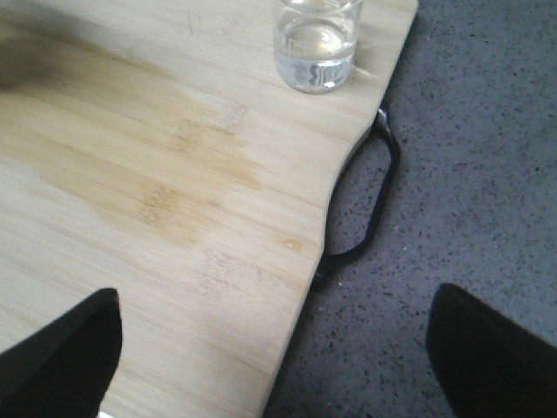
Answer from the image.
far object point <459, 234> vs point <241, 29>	Point <241, 29>
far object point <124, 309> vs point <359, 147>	Point <359, 147>
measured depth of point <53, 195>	21.3 cm
